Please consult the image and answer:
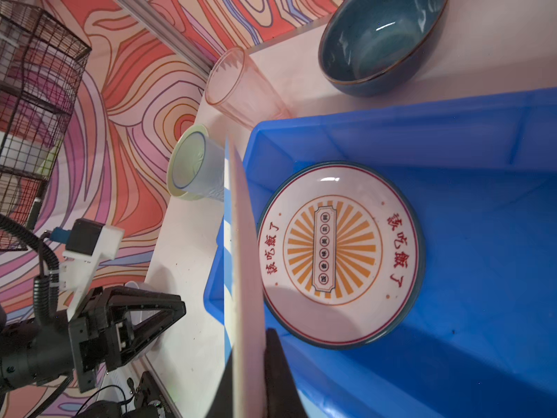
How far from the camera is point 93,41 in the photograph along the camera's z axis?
0.495 metres

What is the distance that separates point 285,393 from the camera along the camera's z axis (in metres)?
0.063

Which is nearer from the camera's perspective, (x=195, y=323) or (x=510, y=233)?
(x=510, y=233)

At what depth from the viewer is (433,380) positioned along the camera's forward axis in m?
0.226

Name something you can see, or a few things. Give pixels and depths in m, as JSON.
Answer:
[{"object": "orange sunburst", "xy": [358, 249], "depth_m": 0.271}, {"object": "bin", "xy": [522, 152], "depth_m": 0.207}]

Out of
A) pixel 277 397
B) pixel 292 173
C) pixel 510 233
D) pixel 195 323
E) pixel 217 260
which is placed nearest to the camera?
pixel 277 397

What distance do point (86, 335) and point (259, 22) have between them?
59.6 cm

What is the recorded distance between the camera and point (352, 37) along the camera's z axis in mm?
335

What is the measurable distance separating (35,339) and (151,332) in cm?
10.2

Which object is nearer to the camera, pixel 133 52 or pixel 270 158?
pixel 270 158

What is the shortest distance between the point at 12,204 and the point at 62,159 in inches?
5.44

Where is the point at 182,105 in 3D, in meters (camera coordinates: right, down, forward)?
(-0.287, -0.286, 0.669)

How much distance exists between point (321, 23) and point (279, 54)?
0.092m

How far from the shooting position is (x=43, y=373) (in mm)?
200

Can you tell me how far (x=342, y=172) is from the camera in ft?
0.947

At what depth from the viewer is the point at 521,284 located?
212 mm

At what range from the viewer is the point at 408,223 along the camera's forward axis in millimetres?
237

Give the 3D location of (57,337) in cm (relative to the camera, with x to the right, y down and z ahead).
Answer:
(-21.3, 11.6, 20.6)
